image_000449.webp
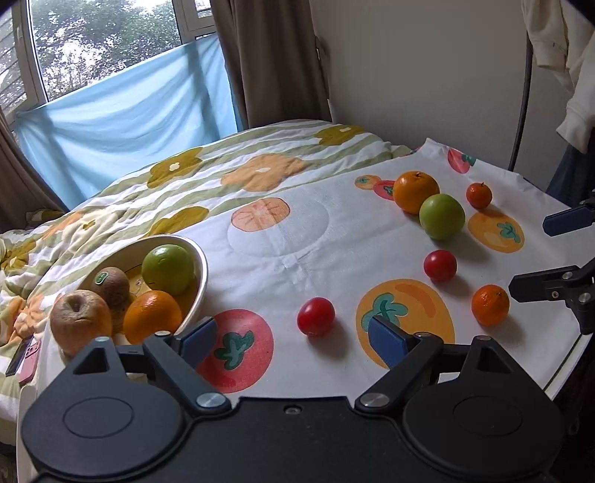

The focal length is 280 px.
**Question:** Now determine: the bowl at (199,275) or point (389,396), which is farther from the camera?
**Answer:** the bowl at (199,275)

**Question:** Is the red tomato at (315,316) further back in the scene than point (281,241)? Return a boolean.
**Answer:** false

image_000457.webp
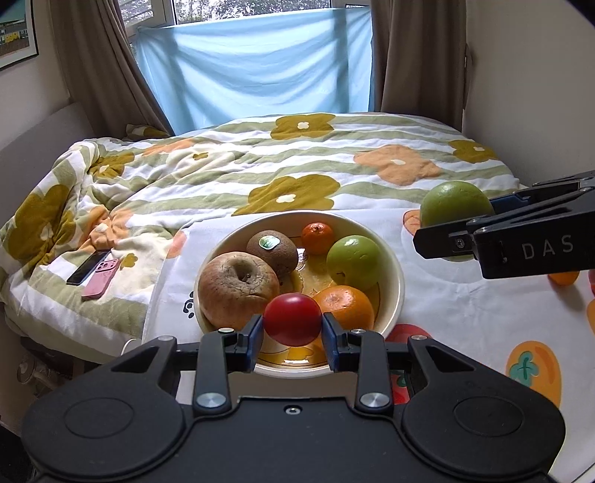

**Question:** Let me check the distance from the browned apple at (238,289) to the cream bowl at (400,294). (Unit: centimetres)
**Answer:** 13.9 cm

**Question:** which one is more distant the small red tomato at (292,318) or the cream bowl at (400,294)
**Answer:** the cream bowl

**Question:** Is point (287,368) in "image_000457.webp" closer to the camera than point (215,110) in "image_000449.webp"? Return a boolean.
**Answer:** true

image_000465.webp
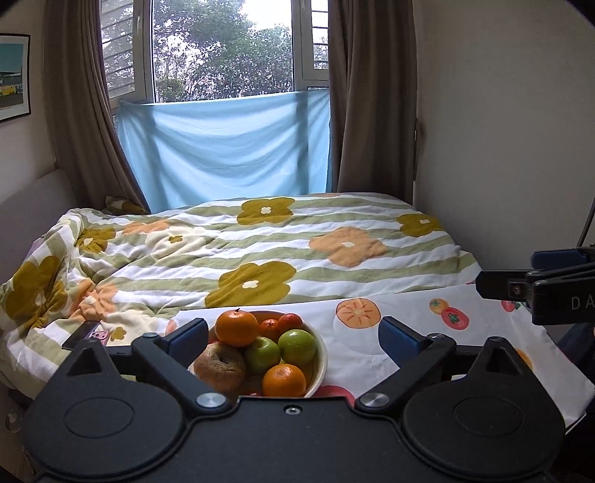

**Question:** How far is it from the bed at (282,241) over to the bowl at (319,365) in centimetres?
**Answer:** 74.9 cm

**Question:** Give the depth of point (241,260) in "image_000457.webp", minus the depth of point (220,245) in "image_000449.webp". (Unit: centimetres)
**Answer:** -10.8 cm

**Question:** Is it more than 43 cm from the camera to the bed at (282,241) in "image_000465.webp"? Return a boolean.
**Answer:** true

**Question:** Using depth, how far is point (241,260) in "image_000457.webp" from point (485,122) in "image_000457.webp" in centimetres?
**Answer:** 144.3 cm

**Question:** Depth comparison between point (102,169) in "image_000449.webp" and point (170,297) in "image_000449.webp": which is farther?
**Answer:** point (102,169) in "image_000449.webp"

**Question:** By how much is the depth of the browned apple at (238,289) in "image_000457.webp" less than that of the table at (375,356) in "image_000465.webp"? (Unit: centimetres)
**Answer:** 19.7 cm

